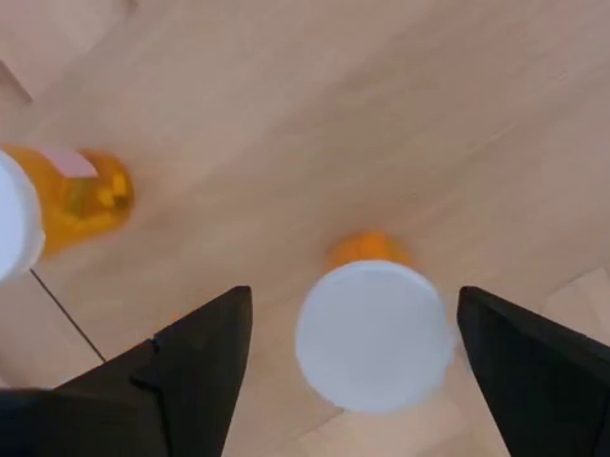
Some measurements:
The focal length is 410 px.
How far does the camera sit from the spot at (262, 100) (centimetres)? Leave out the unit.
17.2

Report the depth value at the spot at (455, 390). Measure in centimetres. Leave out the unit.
23.1

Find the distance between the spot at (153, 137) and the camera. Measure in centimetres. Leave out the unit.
18.1

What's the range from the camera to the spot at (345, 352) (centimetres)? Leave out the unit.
11.6

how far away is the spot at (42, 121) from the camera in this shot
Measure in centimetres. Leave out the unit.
18.6

